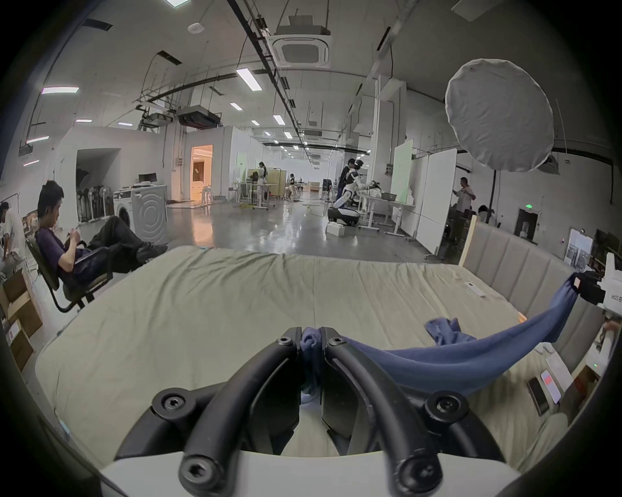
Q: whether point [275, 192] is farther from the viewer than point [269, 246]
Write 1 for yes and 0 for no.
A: 1
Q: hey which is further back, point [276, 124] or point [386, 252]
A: Point [276, 124]
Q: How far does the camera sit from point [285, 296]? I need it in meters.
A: About 0.66 m
